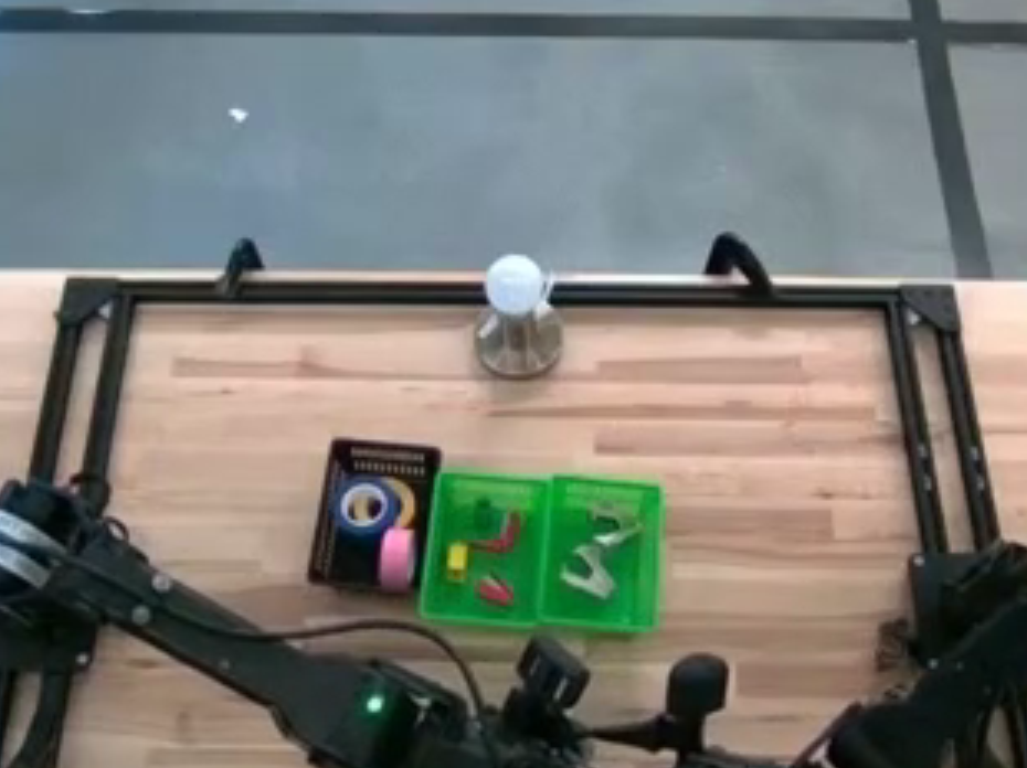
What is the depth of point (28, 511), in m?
0.684
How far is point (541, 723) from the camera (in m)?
0.786
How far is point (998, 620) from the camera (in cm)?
67.5
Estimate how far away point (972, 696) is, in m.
0.689
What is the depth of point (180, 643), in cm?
65.0
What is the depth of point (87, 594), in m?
0.636
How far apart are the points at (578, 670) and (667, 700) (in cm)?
8.2
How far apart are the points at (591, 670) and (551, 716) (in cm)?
4.9
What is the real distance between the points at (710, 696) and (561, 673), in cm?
12.7
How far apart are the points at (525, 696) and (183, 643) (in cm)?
27.1
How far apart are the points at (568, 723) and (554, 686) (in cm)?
4.4
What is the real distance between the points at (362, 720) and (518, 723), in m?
0.159
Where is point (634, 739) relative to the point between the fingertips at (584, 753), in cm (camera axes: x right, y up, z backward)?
3.5, 2.1, 3.7
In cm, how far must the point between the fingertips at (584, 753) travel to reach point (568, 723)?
8.3
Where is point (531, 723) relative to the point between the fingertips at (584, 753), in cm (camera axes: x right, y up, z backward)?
-4.6, 4.1, 6.7
